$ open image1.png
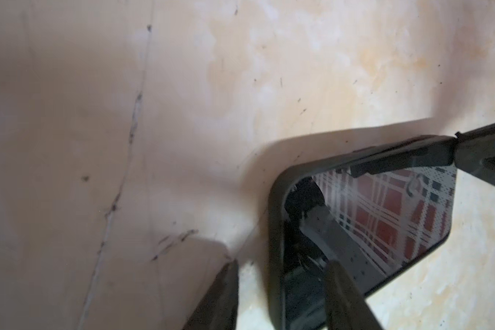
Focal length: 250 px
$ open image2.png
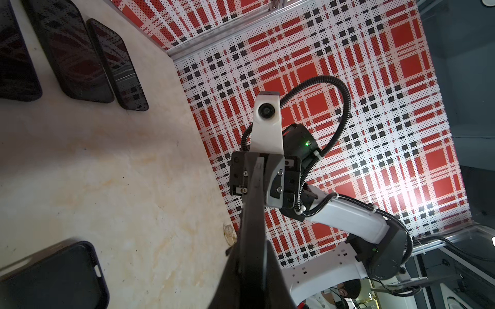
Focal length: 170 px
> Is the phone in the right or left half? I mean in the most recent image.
left
